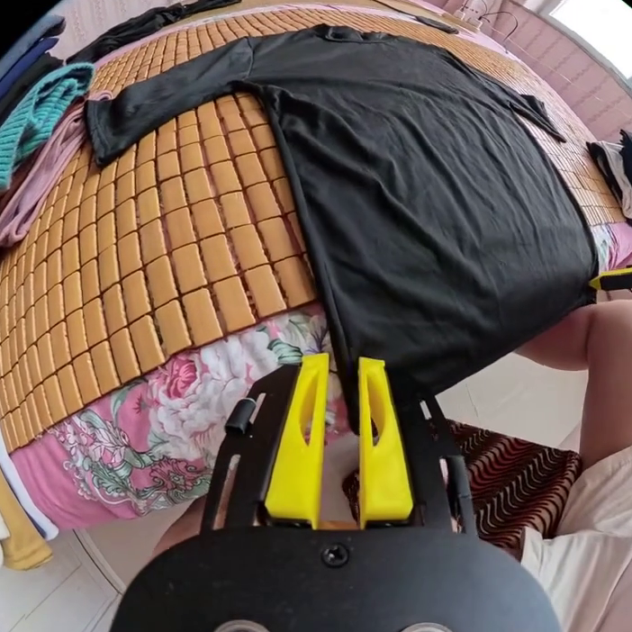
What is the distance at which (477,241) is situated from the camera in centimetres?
20.8

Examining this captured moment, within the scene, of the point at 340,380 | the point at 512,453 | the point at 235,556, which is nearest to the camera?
the point at 235,556

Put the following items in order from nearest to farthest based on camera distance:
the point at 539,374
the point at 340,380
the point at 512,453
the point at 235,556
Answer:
the point at 235,556, the point at 340,380, the point at 512,453, the point at 539,374

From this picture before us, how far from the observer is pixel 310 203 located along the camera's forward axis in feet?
0.661

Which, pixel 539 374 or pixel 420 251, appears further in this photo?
pixel 539 374

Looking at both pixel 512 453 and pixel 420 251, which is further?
pixel 512 453

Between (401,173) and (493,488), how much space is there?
0.401 m

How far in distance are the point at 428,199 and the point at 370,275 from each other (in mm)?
101

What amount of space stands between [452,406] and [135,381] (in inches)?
32.31

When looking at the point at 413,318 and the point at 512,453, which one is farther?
the point at 512,453

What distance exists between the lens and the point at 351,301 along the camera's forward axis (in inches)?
7.43

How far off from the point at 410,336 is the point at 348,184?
0.142 metres

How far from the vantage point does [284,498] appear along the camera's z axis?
0.186 ft

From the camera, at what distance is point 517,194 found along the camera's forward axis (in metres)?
0.236

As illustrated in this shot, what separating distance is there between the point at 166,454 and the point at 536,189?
514 millimetres

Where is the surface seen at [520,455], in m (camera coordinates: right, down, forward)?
(0.312, 0.203, 0.263)

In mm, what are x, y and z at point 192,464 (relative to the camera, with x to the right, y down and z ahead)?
(-98, 108, 160)

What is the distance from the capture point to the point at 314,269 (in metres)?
0.186

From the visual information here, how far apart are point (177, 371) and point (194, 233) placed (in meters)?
0.107

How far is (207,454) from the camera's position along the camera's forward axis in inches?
6.38

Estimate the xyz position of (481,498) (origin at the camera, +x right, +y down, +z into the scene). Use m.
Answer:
(0.217, 0.237, 0.230)

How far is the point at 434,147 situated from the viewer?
232 mm

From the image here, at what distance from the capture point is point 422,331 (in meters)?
0.192
